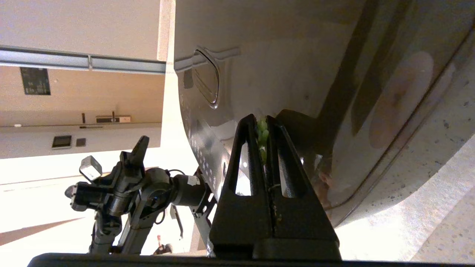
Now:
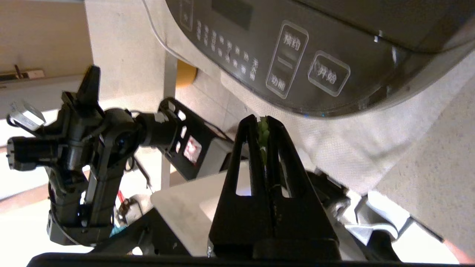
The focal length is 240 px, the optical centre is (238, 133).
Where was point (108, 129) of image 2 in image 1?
[146, 186]
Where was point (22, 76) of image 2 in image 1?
[115, 120]
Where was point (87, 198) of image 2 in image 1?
[120, 242]
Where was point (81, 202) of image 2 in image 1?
[114, 244]
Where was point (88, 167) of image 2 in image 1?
[127, 215]
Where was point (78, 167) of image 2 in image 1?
[118, 214]
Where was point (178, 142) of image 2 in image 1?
[205, 206]
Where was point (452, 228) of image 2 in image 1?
out of view
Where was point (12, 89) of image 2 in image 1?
[106, 129]
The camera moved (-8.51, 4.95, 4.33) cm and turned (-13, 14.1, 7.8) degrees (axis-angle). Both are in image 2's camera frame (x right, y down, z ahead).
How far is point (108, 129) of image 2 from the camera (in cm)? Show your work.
In image 1: (146, 186)
Lens distortion: small
With the camera's turn undone = (146, 186) rotated by (13, -14.1, -7.8) degrees = (80, 151)
Parallax in x = 80 - 108 = -28 px
Pixels from centre = 80 - 238 = -158 px
Depth = (focal length * move right - pixels from centre * move ahead) / parallax = (240 * (-8.51) - (-158) * 4.33) / (-28) = (-2042.4 - (-684.14)) / (-28) = -1358.26 / (-28) = 48.5 cm
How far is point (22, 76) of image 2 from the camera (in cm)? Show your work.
In image 1: (115, 120)
Lens distortion: small
With the camera's turn undone = (115, 120) rotated by (13, -14.1, -7.8) degrees = (16, 81)
Parallax in x = 16 - 22 = -6 px, too small to triangulate
Depth ≈ 229.2 cm
